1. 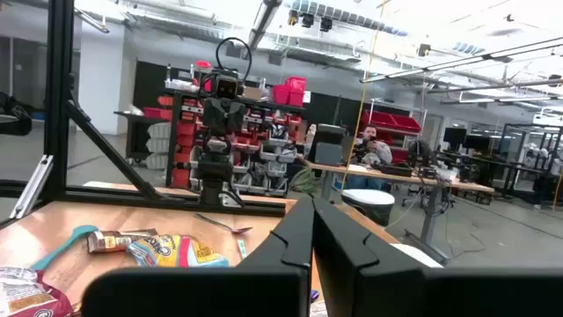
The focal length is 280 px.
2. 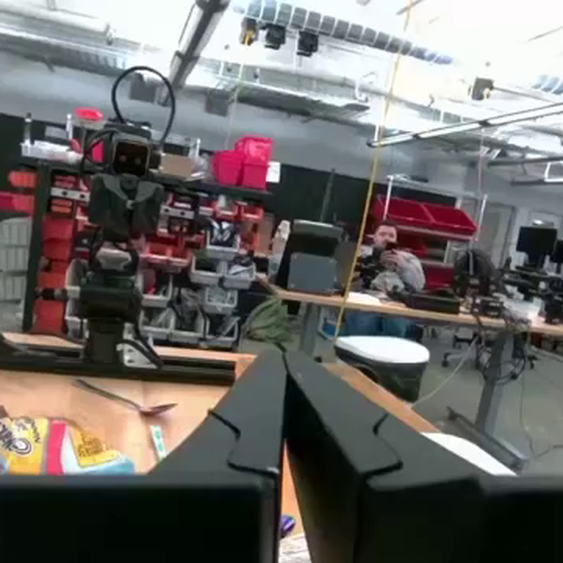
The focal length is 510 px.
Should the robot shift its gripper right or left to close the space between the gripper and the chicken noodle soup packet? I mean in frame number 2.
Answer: left
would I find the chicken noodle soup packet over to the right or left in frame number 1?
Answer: left
